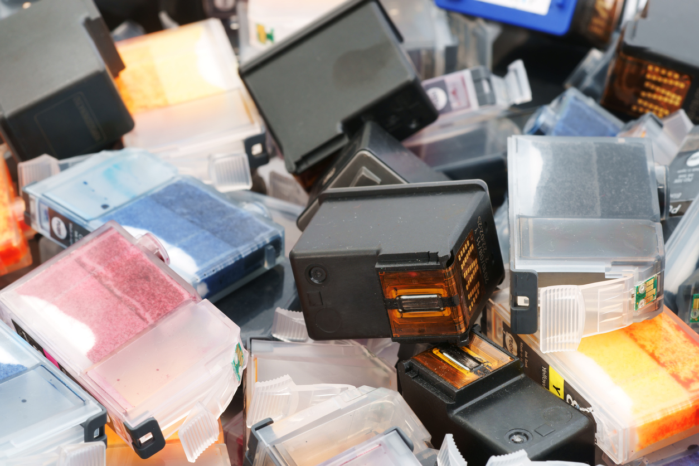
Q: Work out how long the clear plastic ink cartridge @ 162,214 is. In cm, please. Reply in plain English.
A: I'd guess 6.2 cm.
